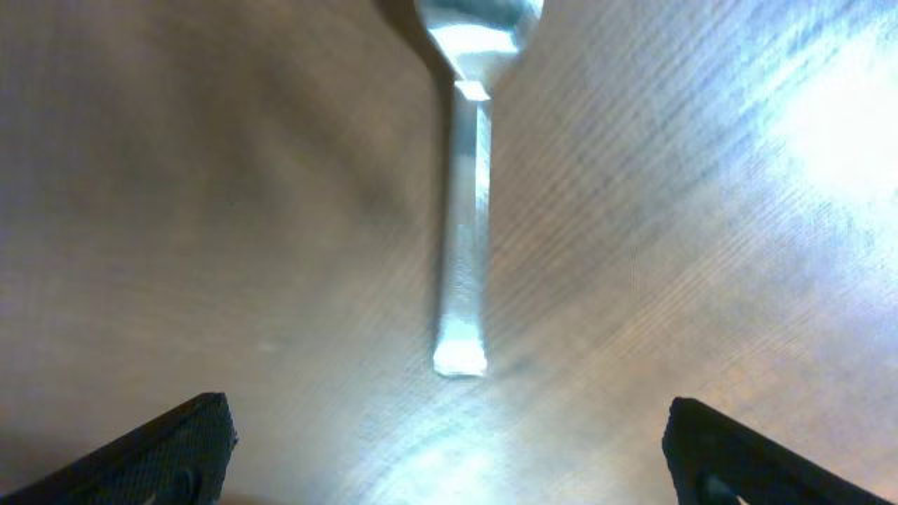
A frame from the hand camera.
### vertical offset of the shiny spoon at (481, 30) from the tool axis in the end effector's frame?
up: 3 inches

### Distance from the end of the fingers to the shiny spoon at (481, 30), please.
4 inches

